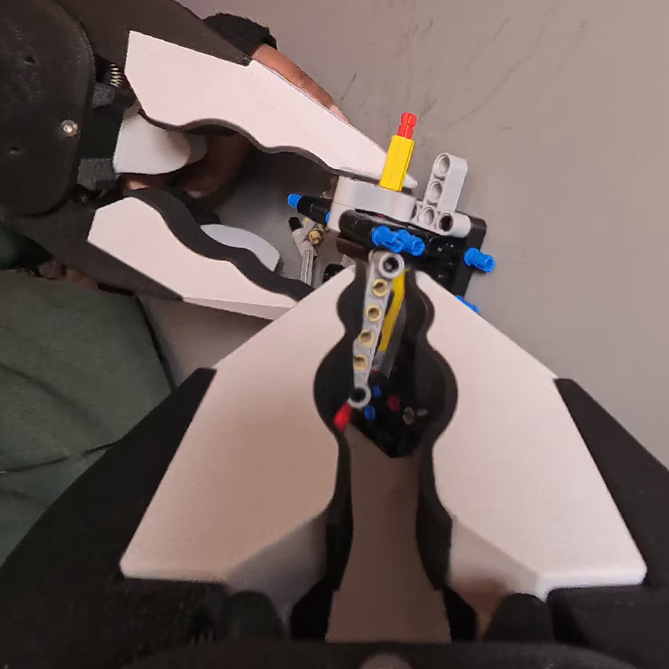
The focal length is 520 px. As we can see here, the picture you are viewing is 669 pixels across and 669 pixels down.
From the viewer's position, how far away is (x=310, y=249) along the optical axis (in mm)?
238

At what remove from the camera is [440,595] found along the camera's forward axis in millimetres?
185

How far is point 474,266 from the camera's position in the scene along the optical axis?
6.32 inches

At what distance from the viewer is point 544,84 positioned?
14.4 cm

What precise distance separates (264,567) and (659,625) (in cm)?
4.6

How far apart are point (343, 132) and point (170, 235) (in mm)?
72

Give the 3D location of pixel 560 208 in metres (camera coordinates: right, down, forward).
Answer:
(0.065, -0.036, 0.142)

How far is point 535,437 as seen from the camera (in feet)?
0.260

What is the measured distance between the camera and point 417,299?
122 mm

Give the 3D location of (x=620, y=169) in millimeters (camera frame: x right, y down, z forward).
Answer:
(75, -43, 128)

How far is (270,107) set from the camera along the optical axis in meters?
0.169

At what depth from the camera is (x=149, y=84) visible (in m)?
0.177

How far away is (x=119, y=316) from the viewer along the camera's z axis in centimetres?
36.7

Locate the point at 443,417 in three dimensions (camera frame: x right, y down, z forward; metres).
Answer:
(0.021, 0.016, 0.098)
